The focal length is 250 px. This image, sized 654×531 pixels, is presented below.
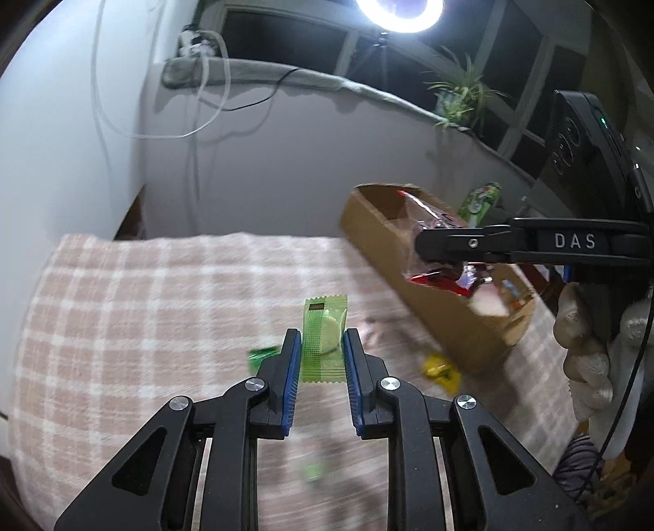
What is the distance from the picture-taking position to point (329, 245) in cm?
29.7

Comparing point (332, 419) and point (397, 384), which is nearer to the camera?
point (397, 384)

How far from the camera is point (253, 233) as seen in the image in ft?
2.349

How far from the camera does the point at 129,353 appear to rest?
14.0 centimetres

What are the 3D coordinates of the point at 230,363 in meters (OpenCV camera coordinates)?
(-0.067, 0.066, 0.166)

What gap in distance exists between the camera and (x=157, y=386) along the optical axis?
134mm

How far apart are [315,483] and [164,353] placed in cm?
13.9

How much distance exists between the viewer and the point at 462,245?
136 mm

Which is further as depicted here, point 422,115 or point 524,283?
point 422,115

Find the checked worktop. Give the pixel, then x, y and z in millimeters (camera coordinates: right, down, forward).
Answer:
(155, 311), at (-137, 32, 172)

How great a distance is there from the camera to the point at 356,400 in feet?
0.251

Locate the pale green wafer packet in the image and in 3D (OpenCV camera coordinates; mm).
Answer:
(325, 339), at (2, 36, 130)

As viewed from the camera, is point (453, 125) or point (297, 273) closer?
point (297, 273)

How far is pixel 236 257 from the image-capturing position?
23.7cm

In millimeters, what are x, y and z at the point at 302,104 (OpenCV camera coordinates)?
(-46, -390, 489)

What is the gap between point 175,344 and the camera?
160 millimetres

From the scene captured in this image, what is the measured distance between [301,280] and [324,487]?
0.183 meters

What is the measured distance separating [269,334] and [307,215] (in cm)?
57.3

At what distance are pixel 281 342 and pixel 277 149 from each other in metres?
0.518
